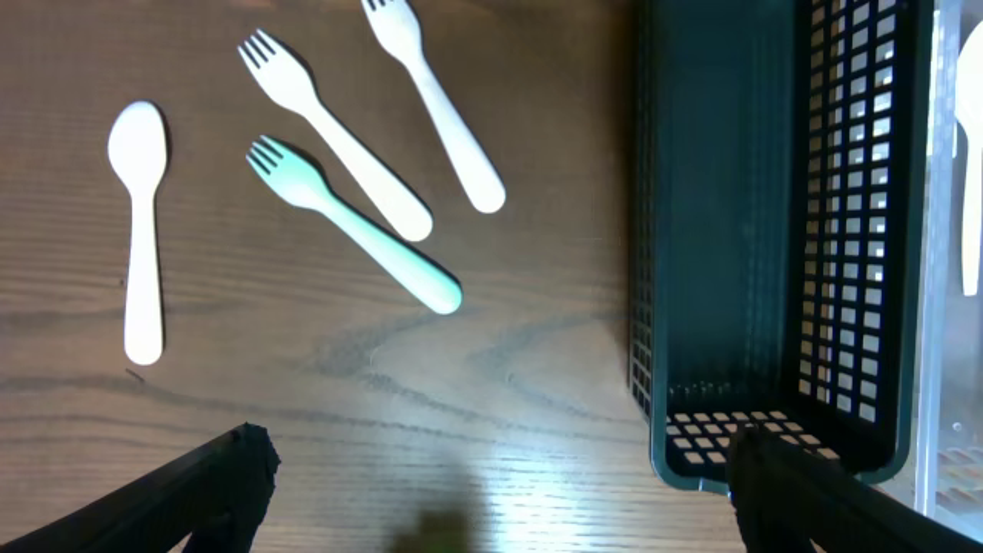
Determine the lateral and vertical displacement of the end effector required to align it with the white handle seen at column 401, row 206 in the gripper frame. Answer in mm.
57 mm to the left; 24 mm down.

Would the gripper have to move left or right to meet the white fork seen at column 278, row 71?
Left.

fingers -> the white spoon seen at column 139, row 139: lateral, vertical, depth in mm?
215 mm to the left; 16 mm up; 233 mm forward.

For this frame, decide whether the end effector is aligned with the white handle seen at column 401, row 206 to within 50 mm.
Nope.

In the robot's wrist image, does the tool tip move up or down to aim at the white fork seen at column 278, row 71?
Up.

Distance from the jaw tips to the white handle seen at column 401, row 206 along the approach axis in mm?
Around 223 mm.

